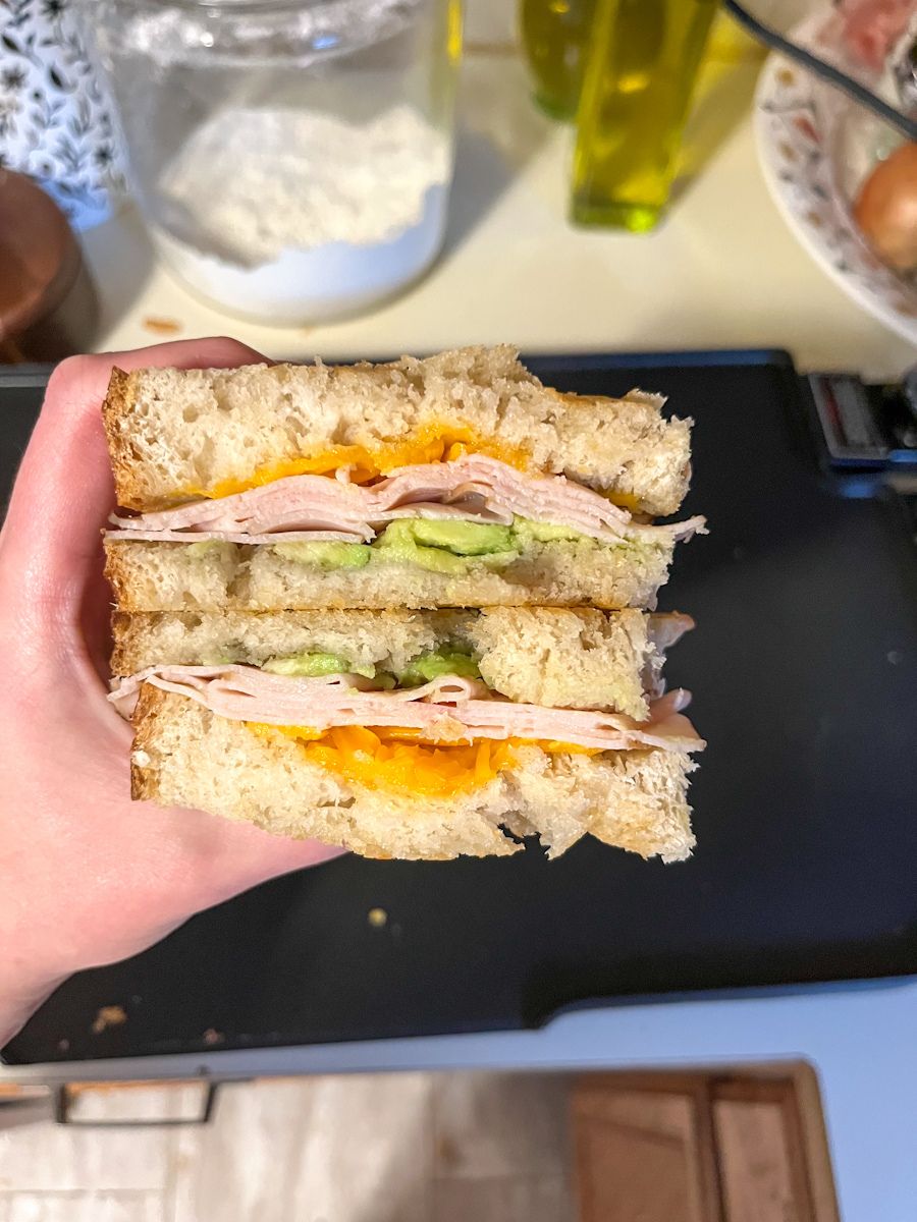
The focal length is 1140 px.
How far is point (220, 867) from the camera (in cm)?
25.9
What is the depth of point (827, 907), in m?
0.29
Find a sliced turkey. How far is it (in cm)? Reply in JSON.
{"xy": [405, 499], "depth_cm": 22.2}
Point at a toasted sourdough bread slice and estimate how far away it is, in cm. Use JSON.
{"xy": [372, 418], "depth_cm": 21.4}
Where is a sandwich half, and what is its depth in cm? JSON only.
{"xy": [387, 489], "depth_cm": 21.7}
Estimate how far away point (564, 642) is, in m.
0.22
